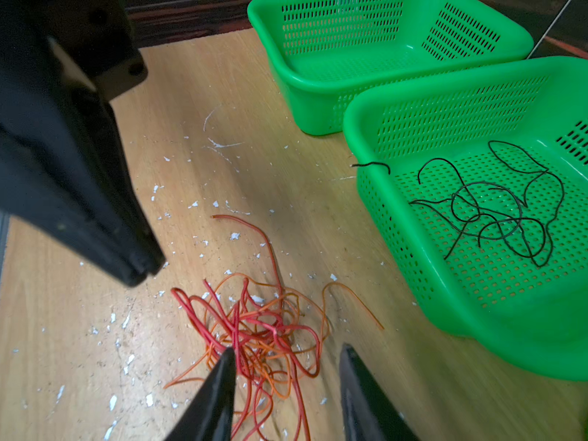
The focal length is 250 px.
depth to point (308, 88) ... 27.7 centimeters
measured distance point (554, 174) to point (257, 72) ... 48.2 centimeters
distance from point (277, 103) to point (291, 334) ... 33.8 centimeters
estimated depth of point (554, 174) ... 34.9 centimeters
